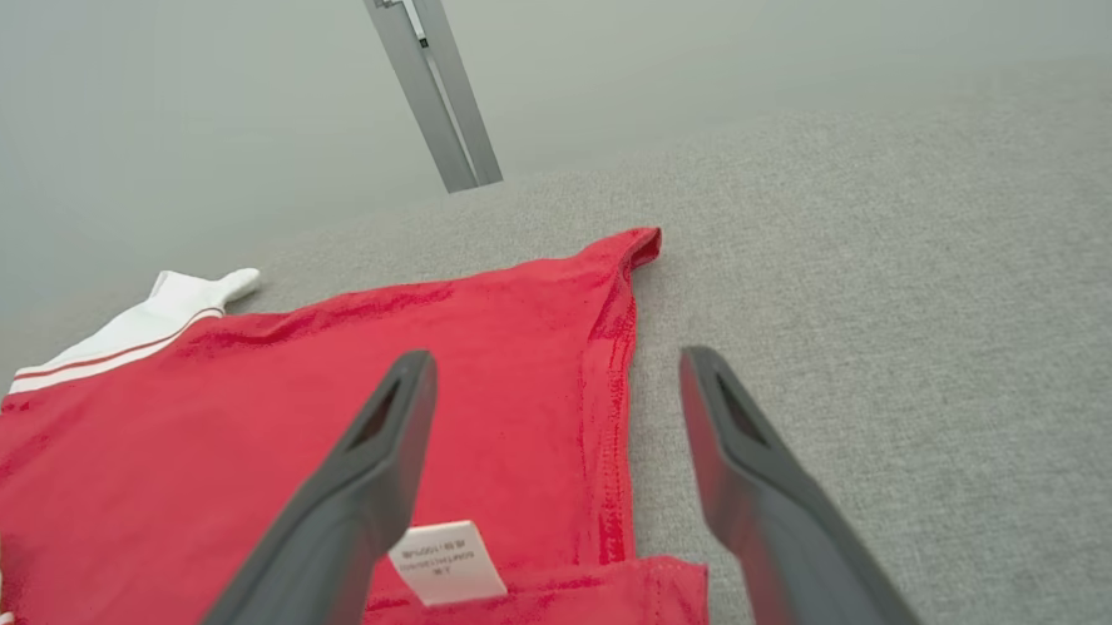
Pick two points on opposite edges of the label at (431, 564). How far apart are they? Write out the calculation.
Real size ≈ 2.6 cm
Edge pixels: (396, 570), (489, 557)
Apparent size = sqrt((489 - 396)^2 + (570 - 557)^2) = 94 px
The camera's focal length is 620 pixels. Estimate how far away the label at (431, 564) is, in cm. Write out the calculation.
Distance from the camera = focal length * real size / apparent size = 620 * 2.6 / 94 = 17.1 cm
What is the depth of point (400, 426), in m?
0.09
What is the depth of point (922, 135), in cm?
34.1
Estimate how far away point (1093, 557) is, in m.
0.16
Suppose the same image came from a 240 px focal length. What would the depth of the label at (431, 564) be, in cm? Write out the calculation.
Distance from the camera = focal length * real size / apparent size = 240 * 2.6 / 94 = 6.6 cm
